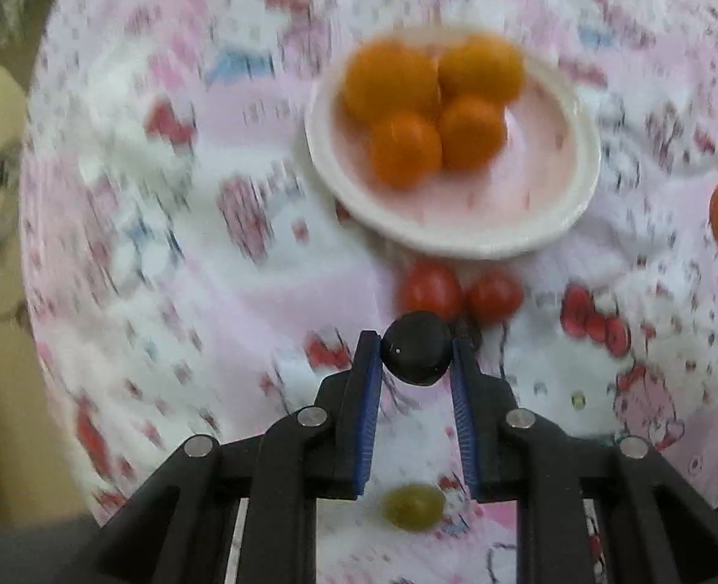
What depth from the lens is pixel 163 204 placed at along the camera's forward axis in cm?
22.2

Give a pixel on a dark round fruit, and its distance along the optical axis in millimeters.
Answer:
(417, 348), 112 millimeters

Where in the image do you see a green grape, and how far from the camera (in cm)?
(414, 507), 18.4 cm

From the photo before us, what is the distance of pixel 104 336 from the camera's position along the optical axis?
0.22 metres

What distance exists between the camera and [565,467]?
0.06 m

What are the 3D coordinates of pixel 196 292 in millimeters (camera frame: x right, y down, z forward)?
(-95, 2, 207)

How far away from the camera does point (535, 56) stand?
241mm

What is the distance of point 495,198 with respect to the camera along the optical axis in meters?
0.24

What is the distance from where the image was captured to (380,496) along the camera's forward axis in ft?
0.62

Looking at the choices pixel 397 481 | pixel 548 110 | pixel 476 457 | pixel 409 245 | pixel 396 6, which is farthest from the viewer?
pixel 396 6

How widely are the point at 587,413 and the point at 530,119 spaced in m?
0.22

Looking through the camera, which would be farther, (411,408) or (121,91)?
(121,91)

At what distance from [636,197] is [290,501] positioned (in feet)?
0.97

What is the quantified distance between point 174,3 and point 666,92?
0.49 meters

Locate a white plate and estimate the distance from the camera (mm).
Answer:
[571,201], 211 mm

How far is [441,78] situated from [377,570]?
32.0 cm

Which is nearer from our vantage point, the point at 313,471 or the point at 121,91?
the point at 313,471

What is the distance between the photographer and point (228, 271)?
215 millimetres

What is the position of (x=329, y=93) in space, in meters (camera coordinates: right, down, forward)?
(-0.026, -0.143, 0.249)

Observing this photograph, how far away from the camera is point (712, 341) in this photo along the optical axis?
0.19m
